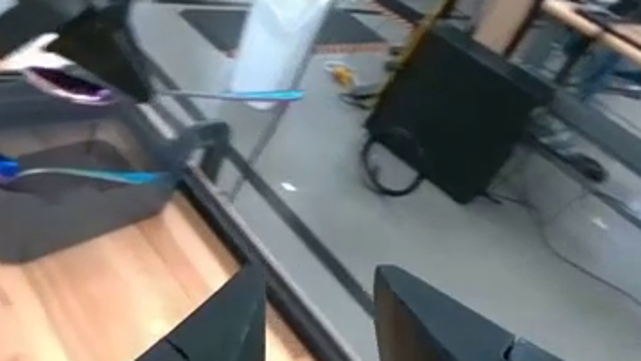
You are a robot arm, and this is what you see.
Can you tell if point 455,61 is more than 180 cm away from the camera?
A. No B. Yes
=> B.
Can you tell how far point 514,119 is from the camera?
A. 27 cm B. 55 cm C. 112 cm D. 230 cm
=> D.
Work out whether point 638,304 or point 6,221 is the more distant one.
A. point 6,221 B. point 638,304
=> B.
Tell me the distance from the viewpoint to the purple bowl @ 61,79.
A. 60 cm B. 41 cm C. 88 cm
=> B.
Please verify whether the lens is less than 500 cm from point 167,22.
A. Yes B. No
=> A.
